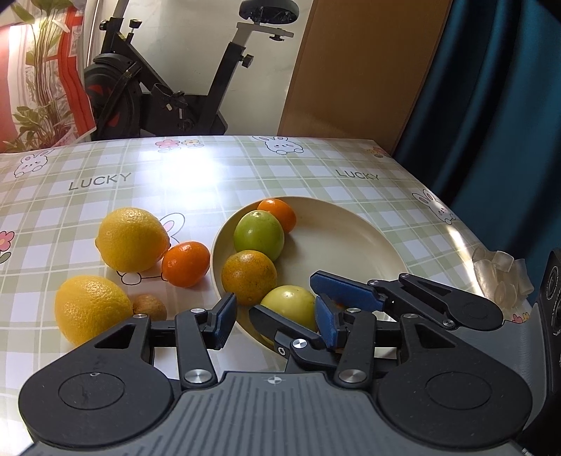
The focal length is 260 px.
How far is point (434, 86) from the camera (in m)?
0.465
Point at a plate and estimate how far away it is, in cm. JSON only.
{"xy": [351, 246], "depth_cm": 28.4}
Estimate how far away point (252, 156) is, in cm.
40.2
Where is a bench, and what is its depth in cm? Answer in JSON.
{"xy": [210, 175], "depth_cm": 34.2}
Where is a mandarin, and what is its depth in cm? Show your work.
Pixel: (184, 259)
Endpoints: (185, 241), (185, 288)
Size in the image = 288 − 241 = 47 px
Physical size ≈ 3.8 cm
Depth = focal length × physical size ÷ size in the image = 260 × 3.8 ÷ 47 = 21.0 cm
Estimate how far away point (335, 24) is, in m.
0.436
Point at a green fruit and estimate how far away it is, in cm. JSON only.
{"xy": [259, 234], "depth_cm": 21.9}
